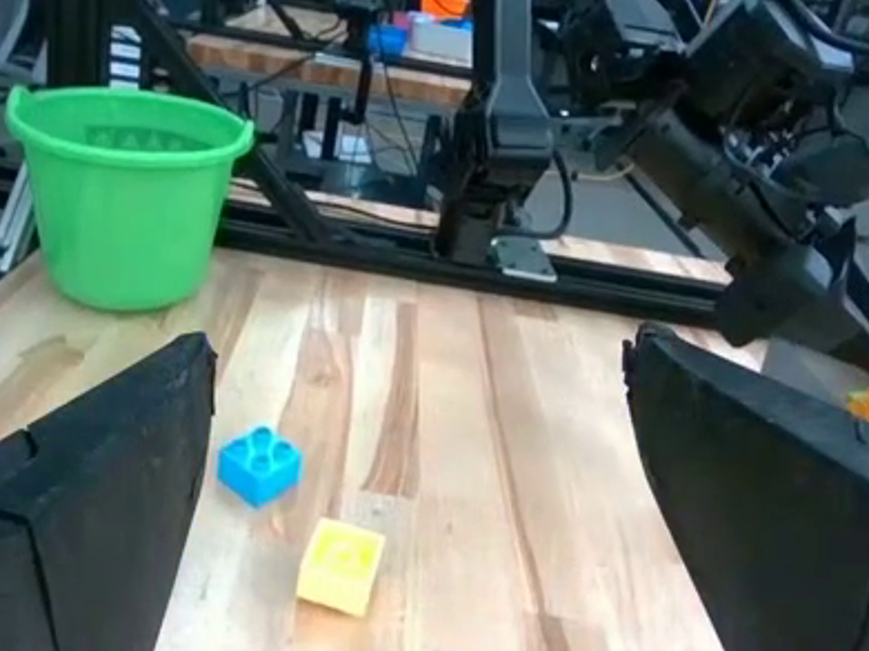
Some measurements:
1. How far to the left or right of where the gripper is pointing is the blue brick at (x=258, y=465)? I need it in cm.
6.6 cm left
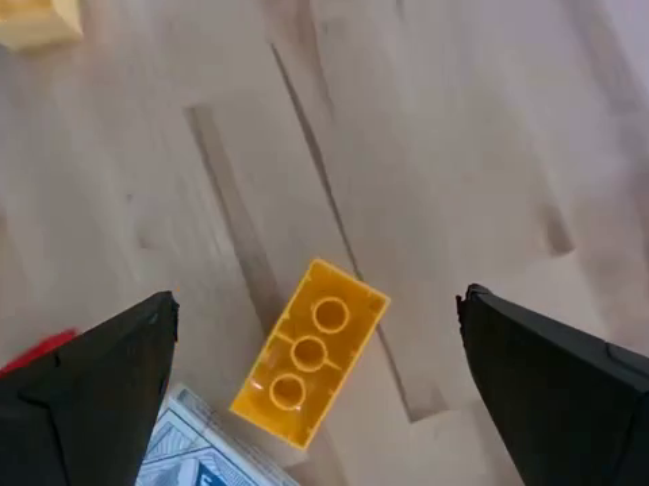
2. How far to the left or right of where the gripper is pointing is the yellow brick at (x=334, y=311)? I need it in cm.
0.7 cm right
